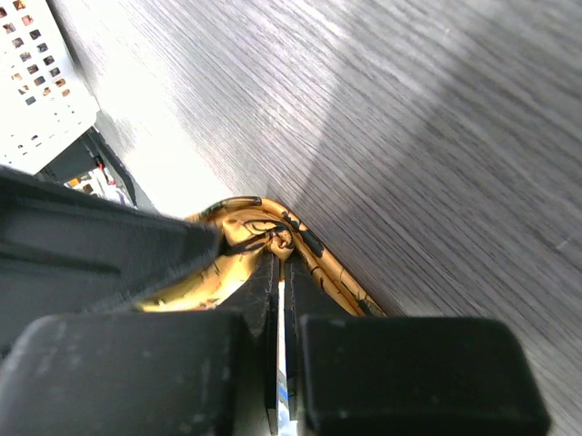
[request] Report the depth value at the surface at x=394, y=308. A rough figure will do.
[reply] 5 inches
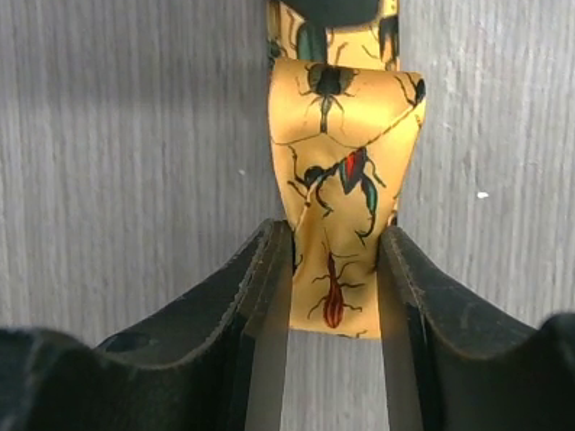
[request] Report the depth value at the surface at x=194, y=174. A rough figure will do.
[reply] 7 inches
